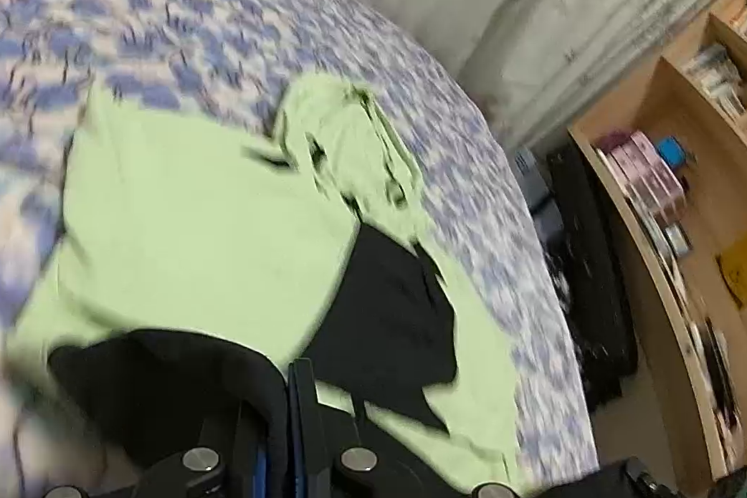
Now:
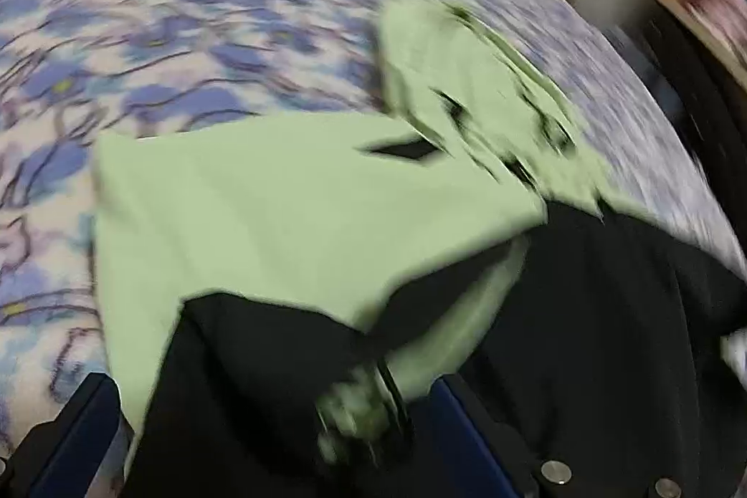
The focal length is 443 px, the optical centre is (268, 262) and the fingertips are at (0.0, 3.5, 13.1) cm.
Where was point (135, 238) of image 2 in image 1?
[99, 148]
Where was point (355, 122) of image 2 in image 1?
[246, 137]
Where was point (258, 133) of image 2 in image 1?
[182, 124]
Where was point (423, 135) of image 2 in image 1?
[285, 157]
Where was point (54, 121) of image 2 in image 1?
[62, 72]
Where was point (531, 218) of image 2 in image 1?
[345, 228]
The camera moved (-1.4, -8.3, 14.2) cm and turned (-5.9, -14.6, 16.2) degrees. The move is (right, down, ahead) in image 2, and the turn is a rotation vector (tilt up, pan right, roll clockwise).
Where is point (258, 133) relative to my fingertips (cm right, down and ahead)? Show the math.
Match in image 1: (182, 124)
Lens distortion: too large to triangulate
Depth ≈ 25.4 cm
Right of the camera ≈ -0.6 cm
Down from the camera ≈ -7.6 cm
Offset = (right, down, depth) - fingertips = (-0.6, -7.6, 25.4) - (0.0, 3.5, 13.1) = (-0.6, -11.1, 12.3) cm
Between the fingers? no
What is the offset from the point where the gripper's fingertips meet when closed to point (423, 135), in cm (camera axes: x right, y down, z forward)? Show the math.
Match in image 1: (285, 157)
Lens distortion: too large to triangulate
Depth ≈ 28.6 cm
Right of the camera ≈ 10.8 cm
Down from the camera ≈ -8.9 cm
Offset = (right, down, depth) - fingertips = (10.8, -8.9, 28.6) - (0.0, 3.5, 13.1) = (10.8, -12.4, 15.5) cm
Between the fingers? no
